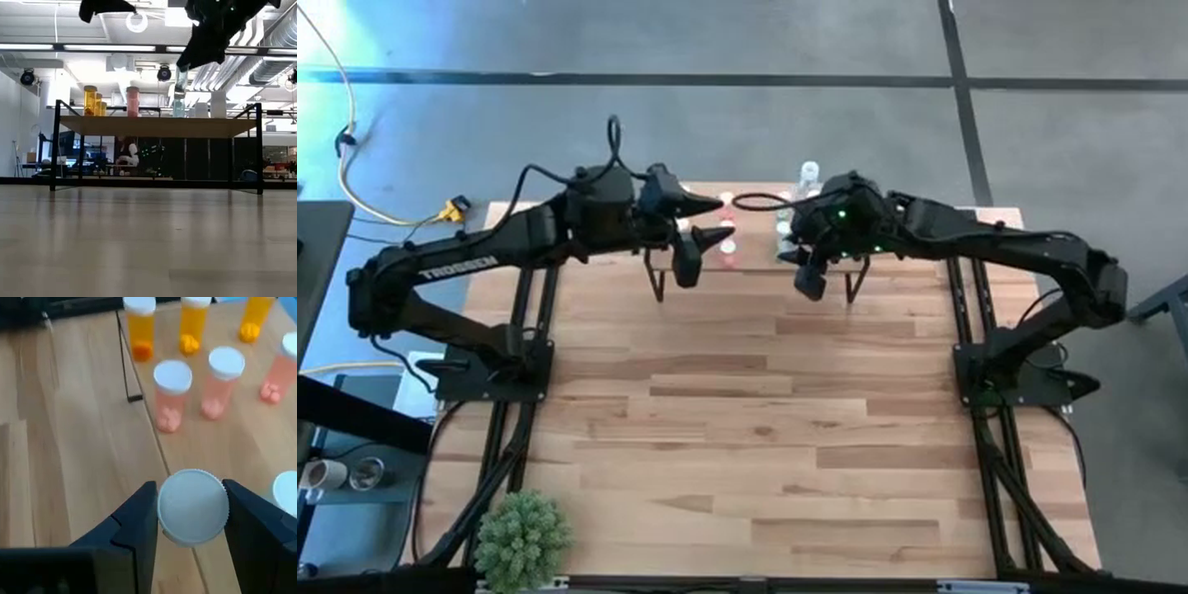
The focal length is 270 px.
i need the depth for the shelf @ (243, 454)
21.9 cm
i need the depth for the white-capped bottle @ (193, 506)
9.4 cm
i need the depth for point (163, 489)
9.8 cm
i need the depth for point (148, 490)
9.5 cm
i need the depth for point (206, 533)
9.1 cm
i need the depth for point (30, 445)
39.4 cm
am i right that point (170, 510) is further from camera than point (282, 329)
No
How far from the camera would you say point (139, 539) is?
6.6 cm
